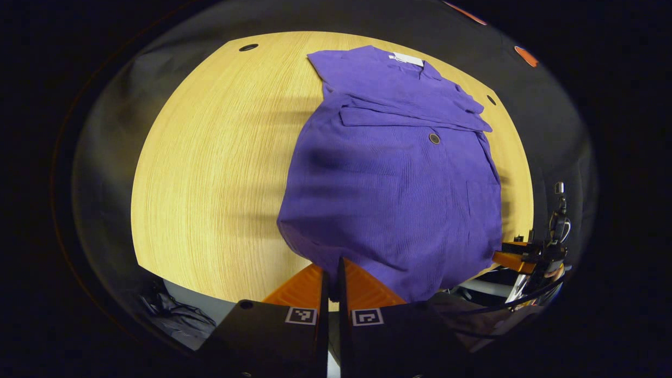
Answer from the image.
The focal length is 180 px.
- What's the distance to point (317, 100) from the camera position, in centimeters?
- 27 cm
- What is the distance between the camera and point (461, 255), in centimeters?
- 23 cm
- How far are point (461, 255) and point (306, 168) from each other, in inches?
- 12 in
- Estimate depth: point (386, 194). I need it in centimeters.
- 23 cm
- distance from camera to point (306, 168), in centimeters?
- 23 cm
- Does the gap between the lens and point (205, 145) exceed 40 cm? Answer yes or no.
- no
